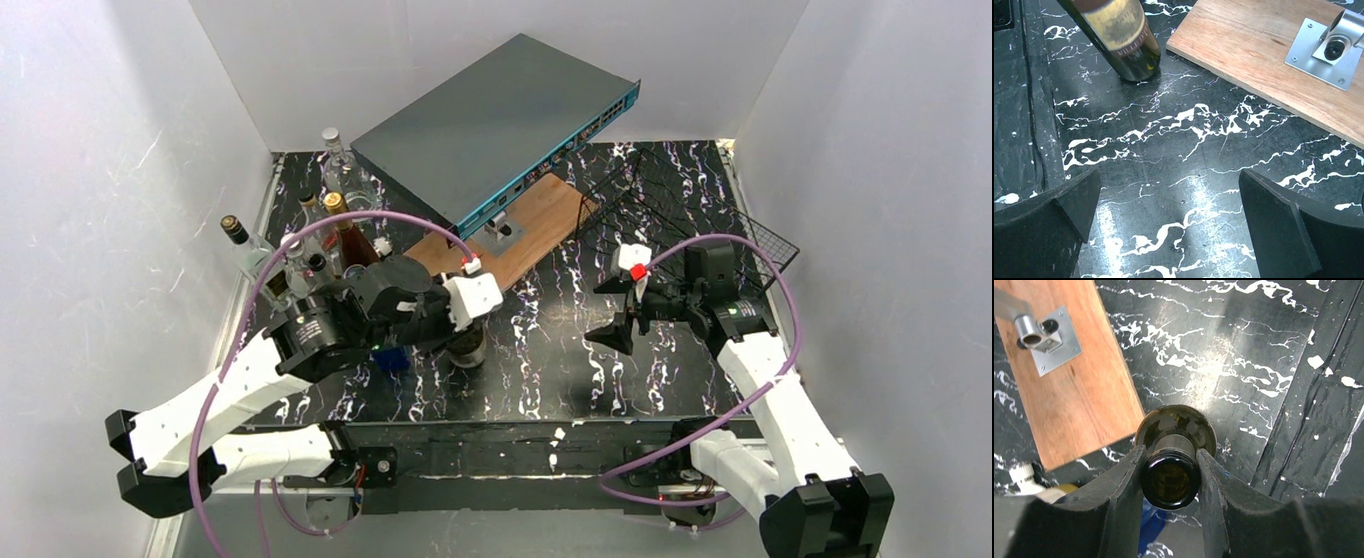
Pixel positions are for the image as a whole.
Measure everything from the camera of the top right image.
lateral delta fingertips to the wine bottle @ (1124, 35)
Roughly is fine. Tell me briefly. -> 51 millimeters left, approximately.
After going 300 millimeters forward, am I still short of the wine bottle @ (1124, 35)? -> nope
